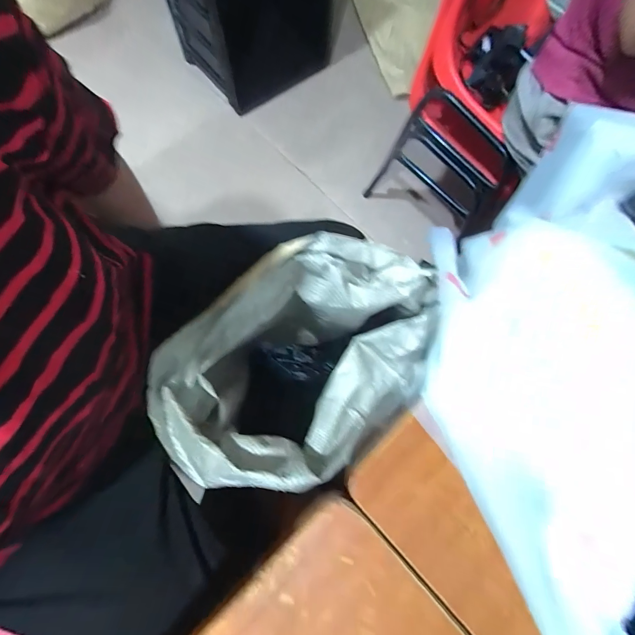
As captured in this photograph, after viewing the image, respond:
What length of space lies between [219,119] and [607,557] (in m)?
1.356

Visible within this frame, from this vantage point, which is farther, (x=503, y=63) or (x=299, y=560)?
(x=503, y=63)

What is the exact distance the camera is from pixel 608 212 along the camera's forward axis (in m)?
0.344

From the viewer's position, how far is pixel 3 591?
298mm

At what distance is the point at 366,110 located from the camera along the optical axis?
1132 millimetres

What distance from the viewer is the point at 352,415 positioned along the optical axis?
403 millimetres

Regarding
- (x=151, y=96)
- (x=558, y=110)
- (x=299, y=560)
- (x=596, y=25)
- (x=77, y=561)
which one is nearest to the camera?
(x=299, y=560)

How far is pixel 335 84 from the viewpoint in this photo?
113.9 centimetres

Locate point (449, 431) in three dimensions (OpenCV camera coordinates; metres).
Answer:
(0.116, 0.100, 0.286)

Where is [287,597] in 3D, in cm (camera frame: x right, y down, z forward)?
(-2.3, 21.4, 24.9)

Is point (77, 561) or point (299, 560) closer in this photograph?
point (299, 560)

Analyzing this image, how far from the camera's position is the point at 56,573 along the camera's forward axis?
0.317 metres

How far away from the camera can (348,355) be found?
1.445 feet

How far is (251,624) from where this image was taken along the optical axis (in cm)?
24.4

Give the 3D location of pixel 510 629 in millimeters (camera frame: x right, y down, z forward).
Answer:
(147, 237, 248)

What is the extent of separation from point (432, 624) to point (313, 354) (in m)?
0.541

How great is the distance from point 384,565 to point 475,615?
7.6 cm

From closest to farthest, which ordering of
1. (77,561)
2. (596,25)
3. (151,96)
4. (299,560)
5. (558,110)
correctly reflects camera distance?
(299,560) < (77,561) < (596,25) < (558,110) < (151,96)

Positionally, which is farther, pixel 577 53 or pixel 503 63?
pixel 503 63

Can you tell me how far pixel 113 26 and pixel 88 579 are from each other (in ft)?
5.337

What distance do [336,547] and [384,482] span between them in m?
0.063

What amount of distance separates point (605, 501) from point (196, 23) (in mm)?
1332

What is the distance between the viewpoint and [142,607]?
0.322 metres
